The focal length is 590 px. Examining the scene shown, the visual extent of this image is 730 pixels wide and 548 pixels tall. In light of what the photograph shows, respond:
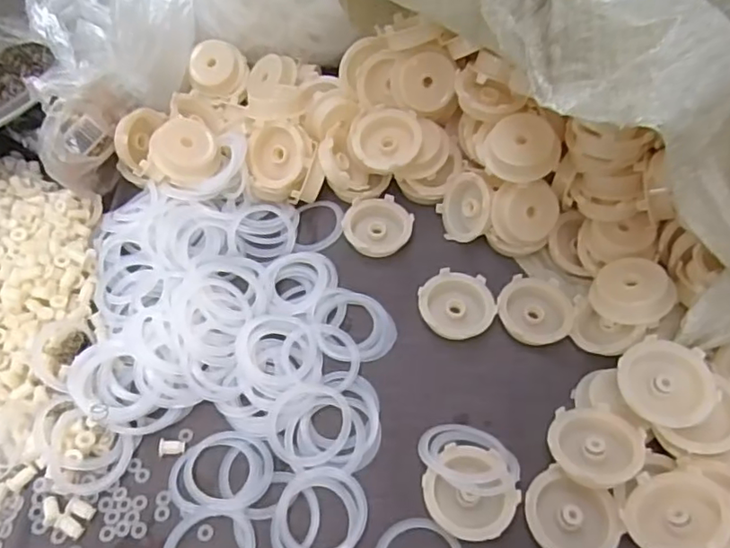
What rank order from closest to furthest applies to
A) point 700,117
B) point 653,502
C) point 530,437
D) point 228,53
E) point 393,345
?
point 700,117
point 653,502
point 530,437
point 393,345
point 228,53

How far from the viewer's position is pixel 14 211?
1.531 feet

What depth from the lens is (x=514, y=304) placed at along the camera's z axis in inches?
17.18

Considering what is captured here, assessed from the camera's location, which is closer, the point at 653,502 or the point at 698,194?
the point at 698,194

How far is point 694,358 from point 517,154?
17.5 cm

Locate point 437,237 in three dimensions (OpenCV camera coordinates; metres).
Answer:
(0.059, -0.030, 0.480)

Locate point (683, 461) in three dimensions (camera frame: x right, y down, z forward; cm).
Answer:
(19.0, 11.2, 35.0)

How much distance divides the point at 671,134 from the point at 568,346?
7.88 inches

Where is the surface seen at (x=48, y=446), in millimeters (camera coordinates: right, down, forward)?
(-196, 107, 365)

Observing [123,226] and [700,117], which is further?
[123,226]

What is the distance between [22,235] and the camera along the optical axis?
0.45 meters

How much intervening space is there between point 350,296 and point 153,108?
0.25 meters

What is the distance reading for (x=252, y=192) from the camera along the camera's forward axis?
0.48m

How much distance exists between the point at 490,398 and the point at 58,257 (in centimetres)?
32.7

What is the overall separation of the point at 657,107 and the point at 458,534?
0.25m

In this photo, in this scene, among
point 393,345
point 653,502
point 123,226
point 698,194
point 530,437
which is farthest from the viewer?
point 123,226

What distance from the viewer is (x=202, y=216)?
465mm

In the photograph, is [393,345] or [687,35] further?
[393,345]

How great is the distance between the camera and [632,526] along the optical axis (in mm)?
328

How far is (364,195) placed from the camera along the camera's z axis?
483 millimetres

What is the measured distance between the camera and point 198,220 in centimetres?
46.2

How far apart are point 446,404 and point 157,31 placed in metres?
0.39

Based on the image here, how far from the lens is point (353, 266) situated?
460 millimetres
